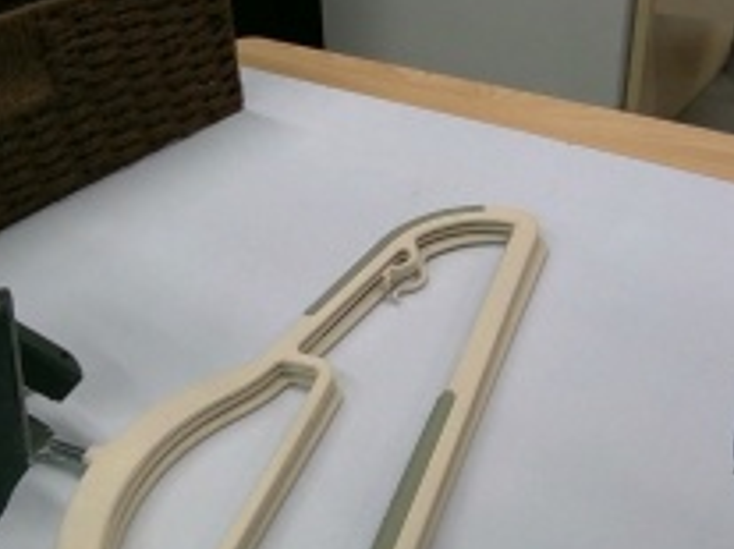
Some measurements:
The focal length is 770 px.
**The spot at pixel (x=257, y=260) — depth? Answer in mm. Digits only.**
413

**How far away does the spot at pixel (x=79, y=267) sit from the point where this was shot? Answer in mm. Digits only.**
423

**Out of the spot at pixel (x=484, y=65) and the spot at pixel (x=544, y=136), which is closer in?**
spot at pixel (x=544, y=136)

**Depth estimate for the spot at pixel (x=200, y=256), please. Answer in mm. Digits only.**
421

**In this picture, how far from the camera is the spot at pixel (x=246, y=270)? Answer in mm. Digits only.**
407

